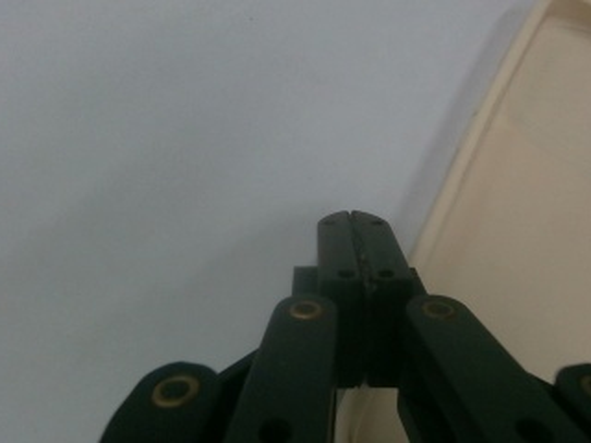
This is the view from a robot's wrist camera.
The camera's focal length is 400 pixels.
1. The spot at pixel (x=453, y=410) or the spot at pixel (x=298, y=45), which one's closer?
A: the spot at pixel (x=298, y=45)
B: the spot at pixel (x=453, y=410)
B: the spot at pixel (x=453, y=410)
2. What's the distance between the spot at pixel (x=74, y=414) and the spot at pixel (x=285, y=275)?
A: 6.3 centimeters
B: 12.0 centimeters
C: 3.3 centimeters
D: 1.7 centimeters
A: 6.3 centimeters
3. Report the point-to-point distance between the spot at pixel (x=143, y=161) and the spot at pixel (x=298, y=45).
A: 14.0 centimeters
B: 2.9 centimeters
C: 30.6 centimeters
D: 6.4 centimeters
D: 6.4 centimeters
